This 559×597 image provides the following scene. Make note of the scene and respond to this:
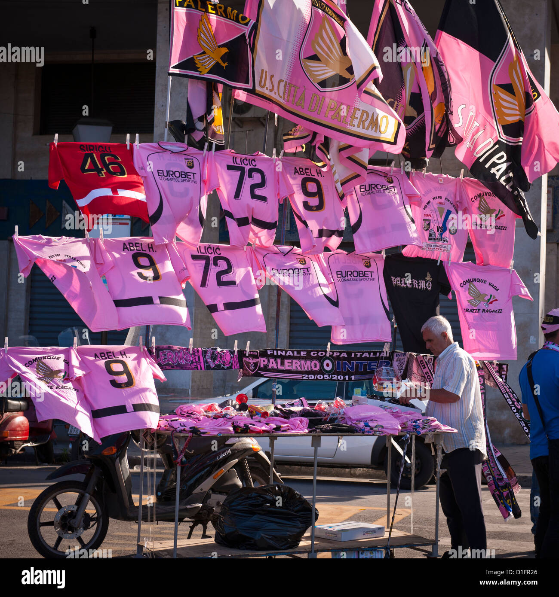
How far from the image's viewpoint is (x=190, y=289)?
48.3 ft

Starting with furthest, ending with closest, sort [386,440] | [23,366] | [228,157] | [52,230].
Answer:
[52,230]
[386,440]
[228,157]
[23,366]

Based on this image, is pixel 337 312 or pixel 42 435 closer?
pixel 337 312

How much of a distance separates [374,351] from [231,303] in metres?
1.58

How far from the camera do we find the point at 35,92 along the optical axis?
18859 millimetres

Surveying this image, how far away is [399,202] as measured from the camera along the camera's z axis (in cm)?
776

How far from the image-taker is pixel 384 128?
7.32 metres

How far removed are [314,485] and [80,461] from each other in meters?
2.17

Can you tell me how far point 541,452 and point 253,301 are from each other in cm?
302

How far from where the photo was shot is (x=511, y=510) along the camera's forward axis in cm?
731

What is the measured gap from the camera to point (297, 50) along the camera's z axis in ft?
23.4

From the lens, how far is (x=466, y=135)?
8266 millimetres

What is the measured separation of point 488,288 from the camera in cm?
843

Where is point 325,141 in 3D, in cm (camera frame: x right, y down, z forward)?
(48, -164, 755)

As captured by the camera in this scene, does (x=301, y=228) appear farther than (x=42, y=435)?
No

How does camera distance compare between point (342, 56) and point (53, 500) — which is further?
point (342, 56)

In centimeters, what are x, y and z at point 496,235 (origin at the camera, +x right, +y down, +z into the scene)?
(257, -75, 853)

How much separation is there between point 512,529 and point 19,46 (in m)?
17.1

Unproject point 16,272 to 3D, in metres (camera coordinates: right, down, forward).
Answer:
(-6.76, -0.68, 18.55)

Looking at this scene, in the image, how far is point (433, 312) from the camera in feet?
27.4

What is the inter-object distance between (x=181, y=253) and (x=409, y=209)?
2.52 metres

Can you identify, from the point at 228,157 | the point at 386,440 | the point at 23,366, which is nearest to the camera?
the point at 23,366

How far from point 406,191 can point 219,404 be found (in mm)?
3066
